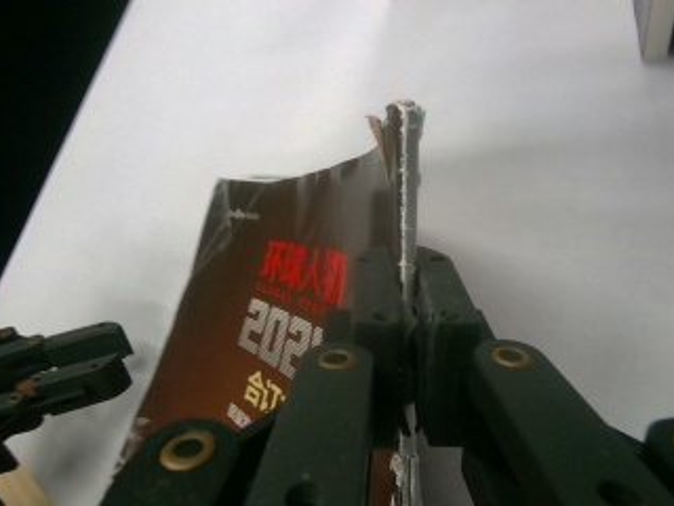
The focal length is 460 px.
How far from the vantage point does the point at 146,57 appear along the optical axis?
43.6 centimetres

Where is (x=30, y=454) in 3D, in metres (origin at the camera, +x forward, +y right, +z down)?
(0.317, -0.207, 0.137)

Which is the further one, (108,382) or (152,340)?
(152,340)

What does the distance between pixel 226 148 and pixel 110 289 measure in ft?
0.426

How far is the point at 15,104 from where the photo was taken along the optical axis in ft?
3.381

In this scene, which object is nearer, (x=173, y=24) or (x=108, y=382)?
(x=108, y=382)

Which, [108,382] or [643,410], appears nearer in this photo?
[643,410]

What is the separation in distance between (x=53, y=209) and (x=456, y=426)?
1.538 ft

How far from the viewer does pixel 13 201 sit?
105.6 cm

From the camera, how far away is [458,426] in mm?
79

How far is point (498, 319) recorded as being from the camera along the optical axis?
0.519 ft

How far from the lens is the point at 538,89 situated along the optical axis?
180 mm

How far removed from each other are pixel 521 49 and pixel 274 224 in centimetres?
14.1

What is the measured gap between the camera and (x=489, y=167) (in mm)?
180

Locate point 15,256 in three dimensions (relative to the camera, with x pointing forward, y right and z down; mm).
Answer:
(461, -315, 3)

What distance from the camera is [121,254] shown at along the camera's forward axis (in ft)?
1.089

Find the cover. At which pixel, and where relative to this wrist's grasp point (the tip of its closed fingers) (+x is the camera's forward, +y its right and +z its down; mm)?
[279, 285], offset (111, -41, 9)

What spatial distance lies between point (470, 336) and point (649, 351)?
0.287 ft
